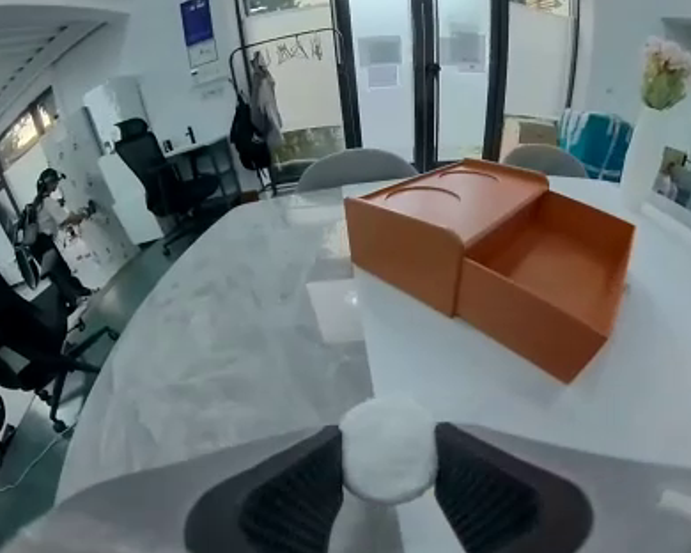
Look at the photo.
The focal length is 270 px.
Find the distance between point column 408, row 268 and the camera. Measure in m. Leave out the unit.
0.23

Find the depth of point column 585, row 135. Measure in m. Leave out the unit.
1.37

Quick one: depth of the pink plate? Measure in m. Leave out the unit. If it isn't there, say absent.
absent

